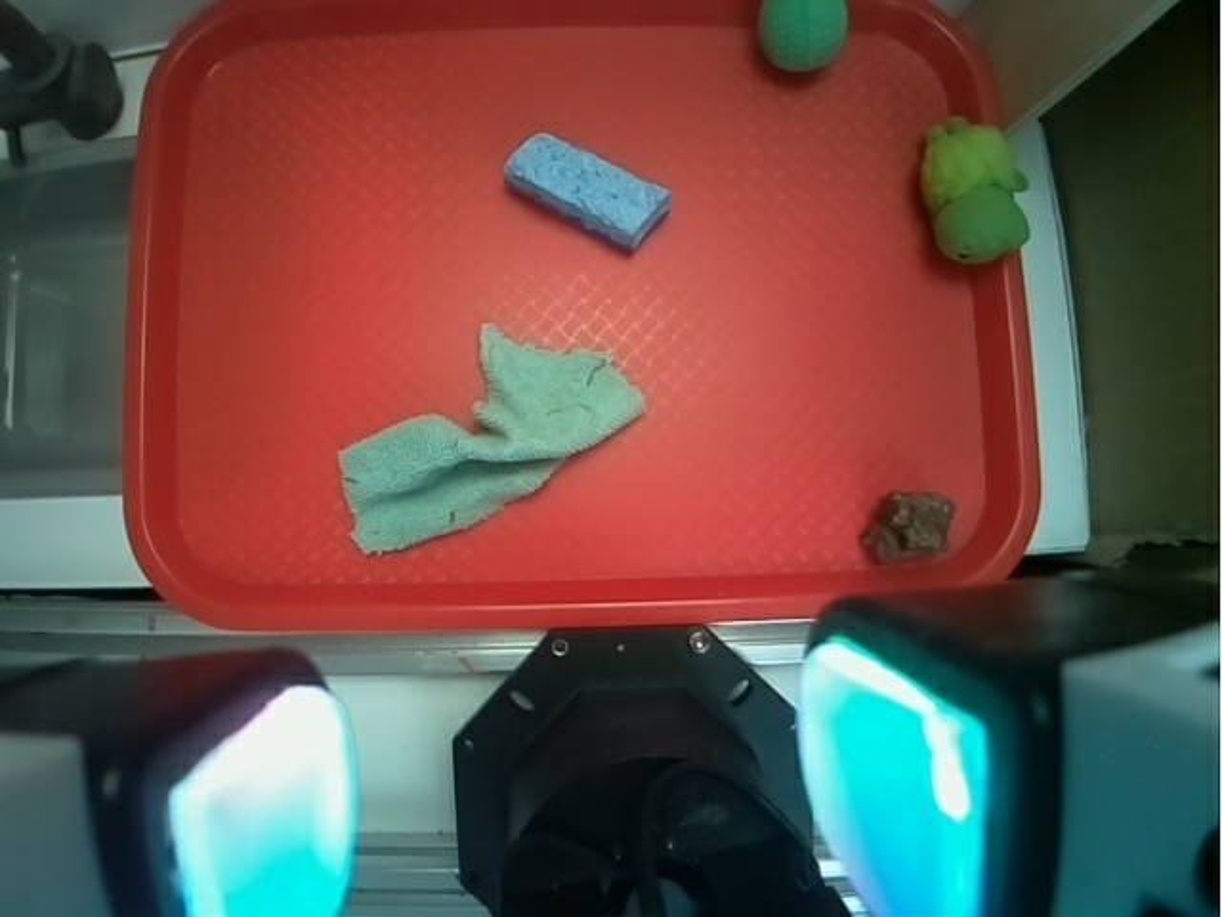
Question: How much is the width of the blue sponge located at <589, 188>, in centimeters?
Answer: 3.0

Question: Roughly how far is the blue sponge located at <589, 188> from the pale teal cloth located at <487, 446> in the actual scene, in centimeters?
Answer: 12.3

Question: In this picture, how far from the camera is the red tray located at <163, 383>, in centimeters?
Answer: 27.9

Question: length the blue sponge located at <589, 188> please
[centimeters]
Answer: 7.2

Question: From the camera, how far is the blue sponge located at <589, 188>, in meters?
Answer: 0.277

